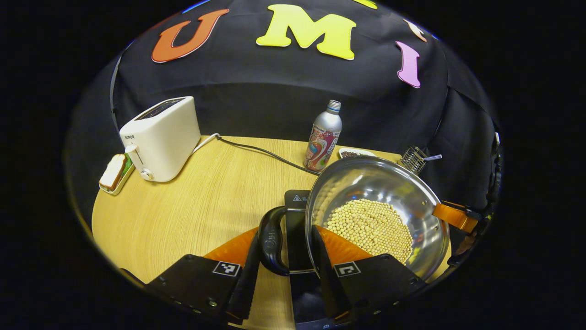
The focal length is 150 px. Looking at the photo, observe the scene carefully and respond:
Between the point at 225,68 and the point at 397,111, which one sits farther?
the point at 397,111

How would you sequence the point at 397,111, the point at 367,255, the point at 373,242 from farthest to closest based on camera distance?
the point at 397,111, the point at 373,242, the point at 367,255

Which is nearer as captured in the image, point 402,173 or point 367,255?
point 367,255

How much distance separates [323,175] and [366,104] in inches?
19.10

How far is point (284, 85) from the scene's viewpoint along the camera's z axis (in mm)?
415

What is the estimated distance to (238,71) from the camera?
0.355 m

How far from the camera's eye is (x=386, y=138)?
22.01 inches

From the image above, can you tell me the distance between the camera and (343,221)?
7.74 inches

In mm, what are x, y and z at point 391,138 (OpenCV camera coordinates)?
(457, -153, 549)

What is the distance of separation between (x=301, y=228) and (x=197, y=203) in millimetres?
199

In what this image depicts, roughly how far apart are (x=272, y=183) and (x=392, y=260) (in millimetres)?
266

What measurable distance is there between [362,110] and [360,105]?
24mm

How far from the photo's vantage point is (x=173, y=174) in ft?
0.802

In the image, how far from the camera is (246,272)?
6.7 centimetres

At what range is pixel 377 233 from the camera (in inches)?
7.03

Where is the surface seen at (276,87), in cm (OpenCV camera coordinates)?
(-5.2, -29.9, 41.7)

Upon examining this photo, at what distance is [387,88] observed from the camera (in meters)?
0.421
